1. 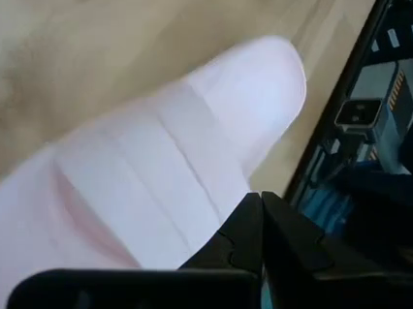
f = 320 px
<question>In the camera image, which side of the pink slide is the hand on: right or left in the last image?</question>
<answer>right</answer>
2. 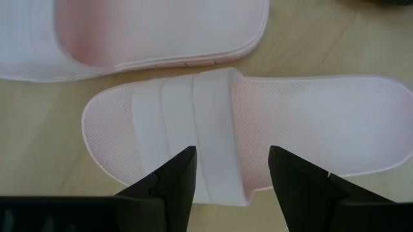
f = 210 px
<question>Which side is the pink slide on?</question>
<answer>right</answer>
